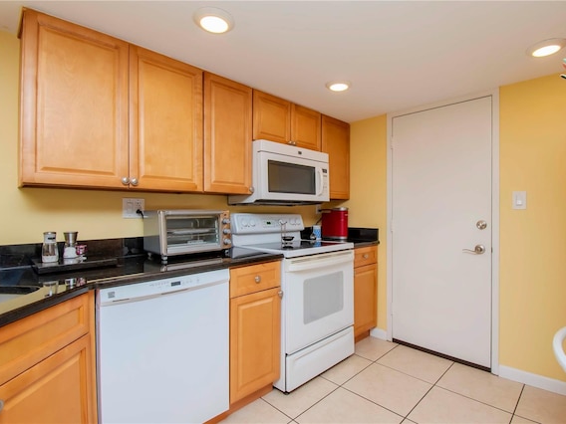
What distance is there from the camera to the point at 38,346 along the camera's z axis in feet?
3.37

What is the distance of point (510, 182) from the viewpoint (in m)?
2.05

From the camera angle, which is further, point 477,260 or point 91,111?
point 477,260

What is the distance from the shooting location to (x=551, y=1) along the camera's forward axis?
122cm

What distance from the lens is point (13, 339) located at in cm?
93

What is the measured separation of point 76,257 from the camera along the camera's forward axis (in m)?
1.60

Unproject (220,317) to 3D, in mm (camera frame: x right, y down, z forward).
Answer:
(-340, 581, 1646)

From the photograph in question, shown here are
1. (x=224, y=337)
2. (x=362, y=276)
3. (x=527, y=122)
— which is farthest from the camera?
(x=362, y=276)

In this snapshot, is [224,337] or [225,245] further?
[225,245]

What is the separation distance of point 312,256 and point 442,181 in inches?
50.3

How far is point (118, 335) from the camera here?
51.3 inches

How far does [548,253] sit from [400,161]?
1257mm

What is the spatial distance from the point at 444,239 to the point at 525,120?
101cm

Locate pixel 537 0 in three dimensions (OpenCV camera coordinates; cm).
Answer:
(109, -91, 122)

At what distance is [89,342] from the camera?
1245 mm

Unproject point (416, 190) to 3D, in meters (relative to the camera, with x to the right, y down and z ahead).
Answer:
(1.16, -0.19, 2.53)

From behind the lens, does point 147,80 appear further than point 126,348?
Yes

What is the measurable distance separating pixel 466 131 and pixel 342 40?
1.35 metres

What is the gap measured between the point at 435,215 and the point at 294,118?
1430mm

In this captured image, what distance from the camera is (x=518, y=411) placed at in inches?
67.1

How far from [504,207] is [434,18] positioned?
56.8 inches

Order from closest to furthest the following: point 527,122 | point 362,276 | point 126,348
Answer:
point 126,348 → point 527,122 → point 362,276

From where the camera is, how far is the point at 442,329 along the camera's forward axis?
2.37 metres
